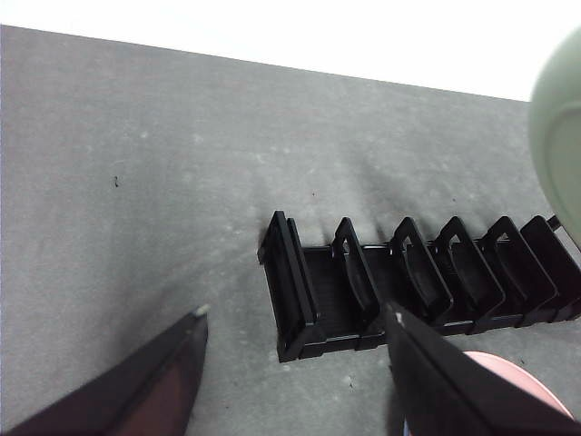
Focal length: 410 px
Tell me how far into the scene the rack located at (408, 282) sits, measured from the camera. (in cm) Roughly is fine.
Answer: 47 cm.
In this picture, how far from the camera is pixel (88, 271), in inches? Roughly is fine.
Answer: 15 in.
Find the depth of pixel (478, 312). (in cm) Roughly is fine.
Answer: 45 cm.
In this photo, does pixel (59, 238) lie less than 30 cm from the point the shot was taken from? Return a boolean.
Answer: False
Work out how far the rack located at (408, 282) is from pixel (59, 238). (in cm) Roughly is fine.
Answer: 37 cm.
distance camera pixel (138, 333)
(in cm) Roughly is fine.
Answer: 37 cm.
